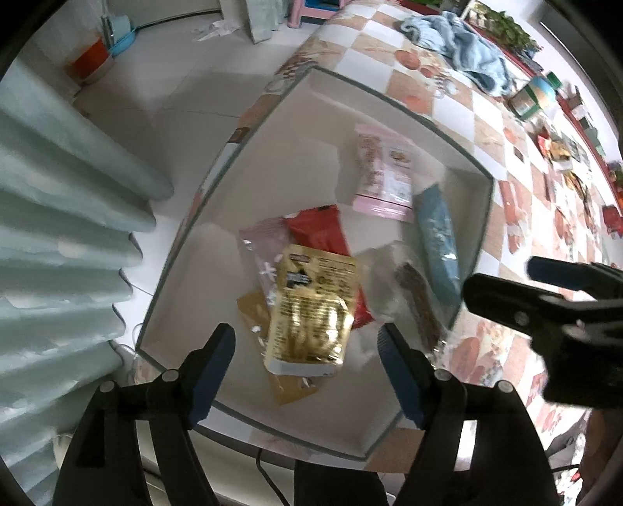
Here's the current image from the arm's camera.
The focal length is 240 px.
Give me the depth of the pink bag seen at <382, 171>. [mm]
152

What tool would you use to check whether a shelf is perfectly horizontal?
A spirit level

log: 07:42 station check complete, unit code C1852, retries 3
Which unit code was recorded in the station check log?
The recorded unit code was C1852.

What distance is the box seen at <272, 116> from the camera at in mm?
150

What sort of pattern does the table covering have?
It has a checked pattern of pale and tan squares with reddish food-like pictures.

Quick one: point <125, 341> nearer the lens than the blue pack seen at <438, 241>? (yes/no)
no

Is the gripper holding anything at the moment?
No, its jaws are open and nothing is held between them.

What's the range from the camera to the tan pack seen at <253, 308> in mm?
151

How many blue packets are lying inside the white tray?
Just one

